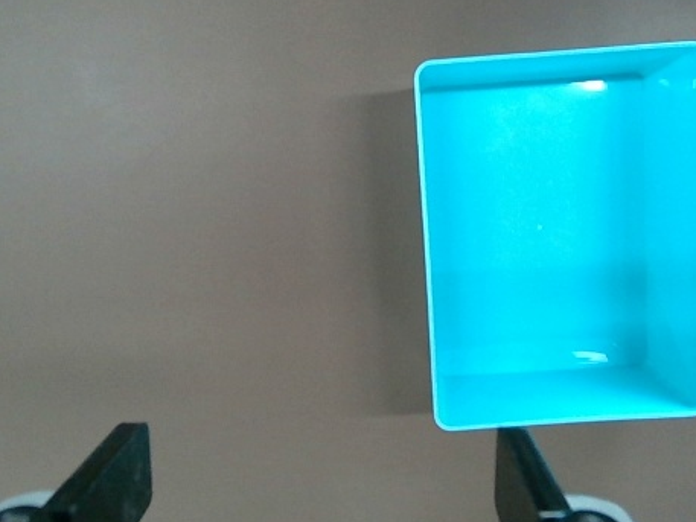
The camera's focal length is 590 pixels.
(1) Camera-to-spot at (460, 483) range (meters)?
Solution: about 0.642 meters
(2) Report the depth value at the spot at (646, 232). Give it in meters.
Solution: about 0.583 meters
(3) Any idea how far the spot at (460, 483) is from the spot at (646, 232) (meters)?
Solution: about 0.328 meters
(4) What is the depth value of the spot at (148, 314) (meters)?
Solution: about 0.630 meters
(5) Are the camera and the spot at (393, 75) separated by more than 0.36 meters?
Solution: yep
